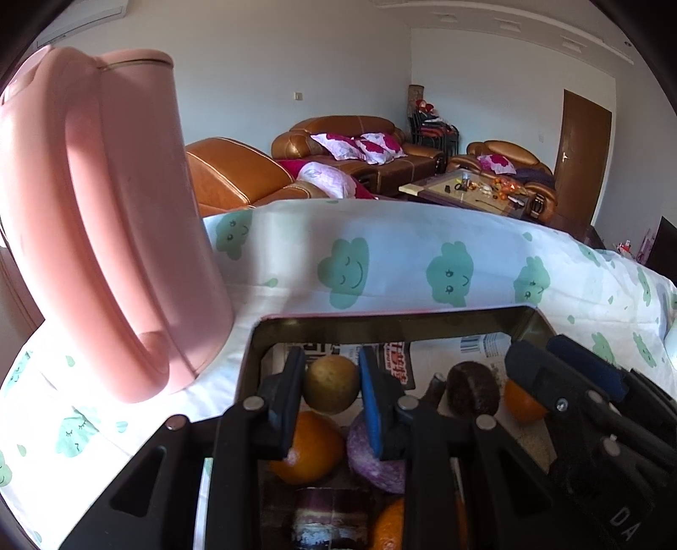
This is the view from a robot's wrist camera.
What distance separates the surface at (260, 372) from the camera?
0.158 metres

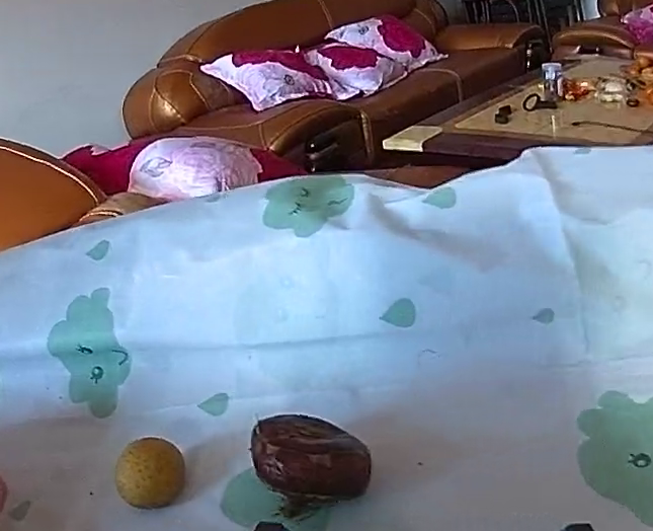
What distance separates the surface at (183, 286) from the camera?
0.274 metres

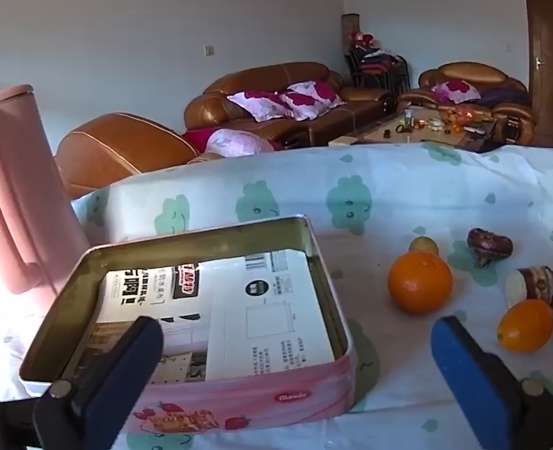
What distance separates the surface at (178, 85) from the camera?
2.456 metres

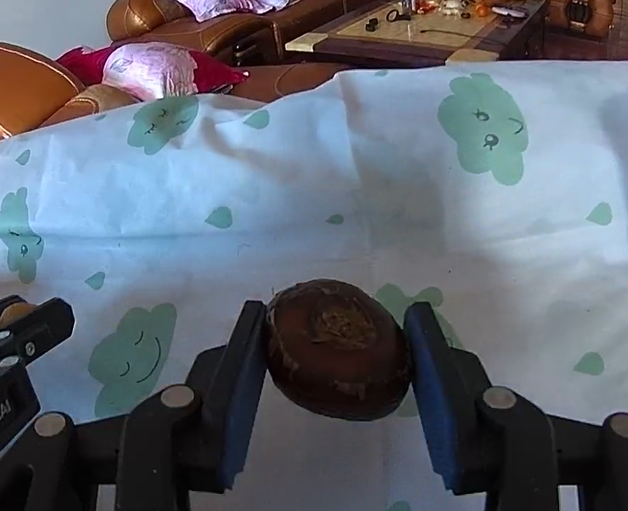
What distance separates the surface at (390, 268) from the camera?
0.206 metres

